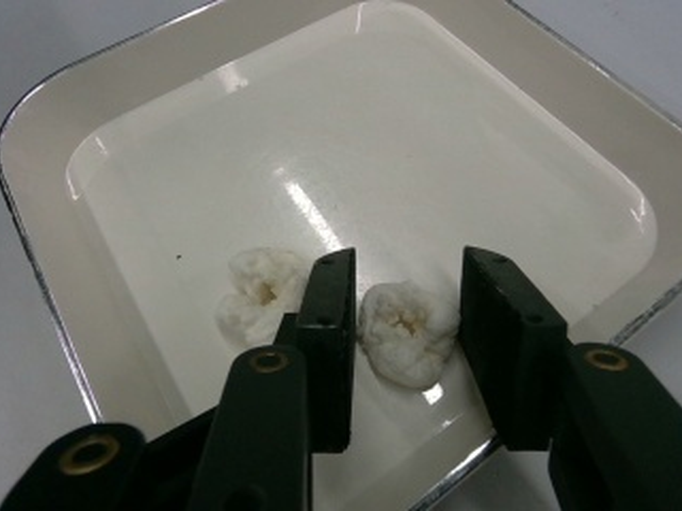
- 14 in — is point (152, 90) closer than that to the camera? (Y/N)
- Y
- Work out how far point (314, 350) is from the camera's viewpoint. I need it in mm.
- Roughly 70 mm from the viewpoint.
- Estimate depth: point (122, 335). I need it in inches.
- Roughly 4.6 in from the viewpoint.
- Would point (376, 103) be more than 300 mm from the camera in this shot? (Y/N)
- N
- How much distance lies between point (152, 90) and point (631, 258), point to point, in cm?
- Around 15.2 cm.
